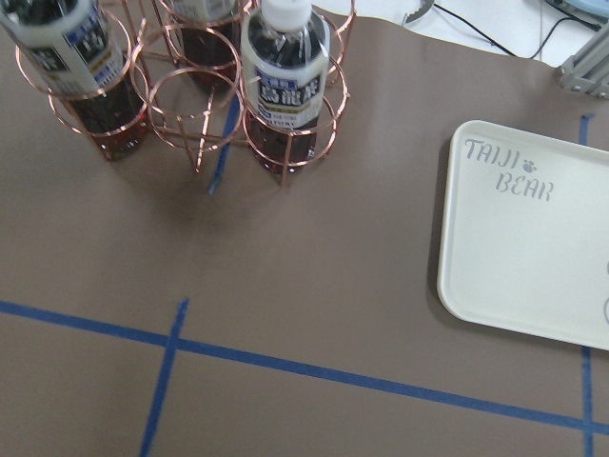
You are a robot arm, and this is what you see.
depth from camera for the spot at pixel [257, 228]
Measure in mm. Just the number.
443
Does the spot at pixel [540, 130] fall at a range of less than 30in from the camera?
yes
